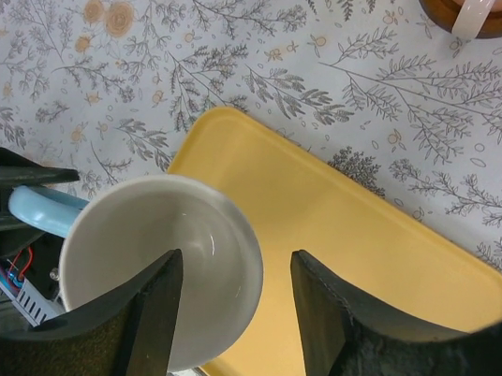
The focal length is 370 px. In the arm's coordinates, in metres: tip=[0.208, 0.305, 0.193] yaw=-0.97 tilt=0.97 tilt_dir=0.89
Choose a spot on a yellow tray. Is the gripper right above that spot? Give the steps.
Yellow tray: at (298, 203)
Spot straight below the gripper: (244, 255)
Gap right in the picture ≈ -0.018 m, ignoring height (the point only appears right of the landing spot because of the viewpoint)
Gap up in the picture ≈ 0.033 m
Picture right, in the arm's axes = (cos(yaw), sin(yaw)) = (cos(-0.97), sin(-0.97)) = (0.565, -0.825)
Picture up, in the arm's axes = (-sin(yaw), cos(yaw)) = (0.825, 0.565)
Move = gap right × picture right + gap up × picture up = -0.018 × (0.565, -0.825) + 0.033 × (0.825, 0.565) = (0.017, 0.033) m
New position = tip + move = (0.208, 0.305) + (0.017, 0.033) = (0.225, 0.338) m
Length of the move = √(0.017² + 0.033²) = 0.037 m
Lined up (within 0.02 m)? 0.037 ≥ 0.02, so no
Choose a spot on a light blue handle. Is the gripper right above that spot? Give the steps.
Light blue handle: at (49, 209)
Spot straight below the gripper: (244, 255)
Gap right in the picture ≈ -0.073 m
Gap up in the picture ≈ 0.020 m
Picture right, in the arm's axes = (cos(yaw), sin(yaw)) = (cos(-0.97), sin(-0.97)) = (0.565, -0.825)
Picture up, in the arm's axes = (-sin(yaw), cos(yaw)) = (0.825, 0.565)
Move = gap right × picture right + gap up × picture up = -0.073 × (0.565, -0.825) + 0.020 × (0.825, 0.565) = (-0.025, 0.072) m
New position = tip + move = (0.208, 0.305) + (-0.025, 0.072) = (0.183, 0.377) m
Length of the move = √((-0.025)² + 0.072²) = 0.076 m
Lined up (within 0.02 m)? 0.076 ≥ 0.02, so no
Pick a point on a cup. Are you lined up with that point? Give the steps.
Cup: at (148, 216)
Spot straight below the gripper: (244, 255)
Gap right in the picture ≈ -0.049 m
Gap up in the picture ≈ 0.018 m
Picture right, in the arm's axes = (cos(yaw), sin(yaw)) = (cos(-0.97), sin(-0.97)) = (0.565, -0.825)
Picture up, in the arm's axes = (-sin(yaw), cos(yaw)) = (0.825, 0.565)
Move = gap right × picture right + gap up × picture up = -0.049 × (0.565, -0.825) + 0.018 × (0.825, 0.565) = (-0.013, 0.051) m
New position = tip + move = (0.208, 0.305) + (-0.013, 0.051) = (0.195, 0.356) m
Length of the move = √((-0.013)² + 0.051²) = 0.053 m
Lined up (within 0.02 m)? 0.053 ≥ 0.02, so no
